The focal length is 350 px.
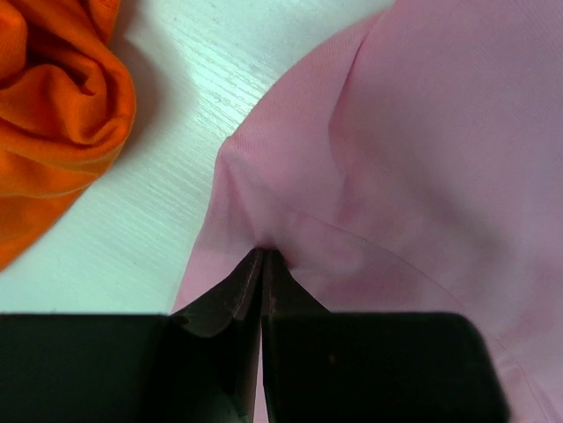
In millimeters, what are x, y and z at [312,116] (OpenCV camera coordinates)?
(12, -35, 120)

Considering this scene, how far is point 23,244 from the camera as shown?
169mm

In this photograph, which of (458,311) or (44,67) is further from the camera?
(458,311)

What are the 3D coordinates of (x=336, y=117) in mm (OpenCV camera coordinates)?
(20, -35, 120)

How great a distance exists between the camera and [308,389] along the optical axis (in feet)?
0.098

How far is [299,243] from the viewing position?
0.480ft

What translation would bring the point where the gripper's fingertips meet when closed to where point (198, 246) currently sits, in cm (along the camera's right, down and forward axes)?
(-3.1, -0.3, 0.8)

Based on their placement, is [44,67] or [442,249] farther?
[442,249]

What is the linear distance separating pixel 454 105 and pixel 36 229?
7.27 inches

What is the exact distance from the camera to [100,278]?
180mm

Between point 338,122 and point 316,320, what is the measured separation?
0.324 feet

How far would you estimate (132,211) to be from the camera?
155 millimetres

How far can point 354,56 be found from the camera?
109 mm

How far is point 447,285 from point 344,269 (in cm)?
4.4

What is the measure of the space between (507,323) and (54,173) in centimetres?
19.0

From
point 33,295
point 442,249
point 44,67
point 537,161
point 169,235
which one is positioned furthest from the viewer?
point 33,295

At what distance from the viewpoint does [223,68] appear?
0.119 meters

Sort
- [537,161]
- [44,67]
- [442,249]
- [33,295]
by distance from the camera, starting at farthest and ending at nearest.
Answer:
[33,295]
[442,249]
[537,161]
[44,67]

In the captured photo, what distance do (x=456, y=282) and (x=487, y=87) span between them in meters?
0.078

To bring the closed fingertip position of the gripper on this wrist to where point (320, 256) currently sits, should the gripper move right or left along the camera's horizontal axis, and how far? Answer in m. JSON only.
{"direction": "right", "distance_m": 0.024}

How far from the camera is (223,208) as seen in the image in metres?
0.144

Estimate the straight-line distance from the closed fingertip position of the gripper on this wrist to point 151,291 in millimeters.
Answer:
69

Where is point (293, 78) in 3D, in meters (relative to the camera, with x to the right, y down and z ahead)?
(0.005, -0.046, 0.116)

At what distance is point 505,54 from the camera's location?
101mm

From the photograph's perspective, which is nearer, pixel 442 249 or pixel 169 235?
pixel 442 249

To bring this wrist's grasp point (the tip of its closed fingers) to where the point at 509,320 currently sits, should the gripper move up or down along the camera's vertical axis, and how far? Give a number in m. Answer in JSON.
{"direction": "down", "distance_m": 0.028}

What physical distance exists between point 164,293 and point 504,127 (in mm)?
162
